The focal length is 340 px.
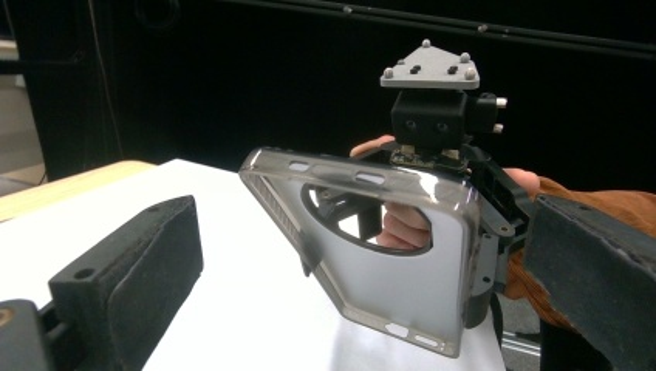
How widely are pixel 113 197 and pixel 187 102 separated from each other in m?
1.050

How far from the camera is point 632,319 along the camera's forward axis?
2.38 inches

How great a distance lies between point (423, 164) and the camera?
0.708 feet

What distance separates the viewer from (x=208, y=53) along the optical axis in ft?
4.238

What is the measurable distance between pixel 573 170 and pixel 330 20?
0.955 m

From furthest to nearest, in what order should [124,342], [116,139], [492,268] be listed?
1. [116,139]
2. [492,268]
3. [124,342]

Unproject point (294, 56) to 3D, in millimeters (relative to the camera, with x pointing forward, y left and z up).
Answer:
(1205, 121, 465)

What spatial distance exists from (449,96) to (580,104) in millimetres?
1123

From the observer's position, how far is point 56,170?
1.210m

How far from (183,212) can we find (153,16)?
1542 mm

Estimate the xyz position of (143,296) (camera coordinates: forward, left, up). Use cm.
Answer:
(6.7, 3.7, -2.2)

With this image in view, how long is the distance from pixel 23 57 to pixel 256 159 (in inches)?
52.85

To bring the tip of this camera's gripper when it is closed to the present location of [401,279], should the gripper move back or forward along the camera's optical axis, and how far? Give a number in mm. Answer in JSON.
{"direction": "forward", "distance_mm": 42}

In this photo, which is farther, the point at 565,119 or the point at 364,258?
the point at 565,119

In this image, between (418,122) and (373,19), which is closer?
(418,122)

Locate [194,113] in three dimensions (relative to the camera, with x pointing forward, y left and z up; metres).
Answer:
(1.388, 0.556, 0.299)

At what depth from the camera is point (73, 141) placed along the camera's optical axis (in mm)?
1225

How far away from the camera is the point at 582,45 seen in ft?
3.231

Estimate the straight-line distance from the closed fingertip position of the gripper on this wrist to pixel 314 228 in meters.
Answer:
0.044

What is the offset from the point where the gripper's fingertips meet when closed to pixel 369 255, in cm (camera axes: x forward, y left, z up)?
(3.9, -0.9, -2.4)

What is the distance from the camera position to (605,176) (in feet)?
3.590

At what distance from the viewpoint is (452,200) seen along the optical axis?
85 millimetres

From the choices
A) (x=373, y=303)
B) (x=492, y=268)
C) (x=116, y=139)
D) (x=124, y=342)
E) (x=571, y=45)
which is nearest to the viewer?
(x=124, y=342)

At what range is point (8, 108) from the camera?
4.496 feet

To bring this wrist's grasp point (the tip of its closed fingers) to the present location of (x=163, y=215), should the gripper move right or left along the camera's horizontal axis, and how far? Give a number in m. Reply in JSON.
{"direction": "left", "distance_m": 0.049}

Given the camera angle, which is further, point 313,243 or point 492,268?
point 313,243
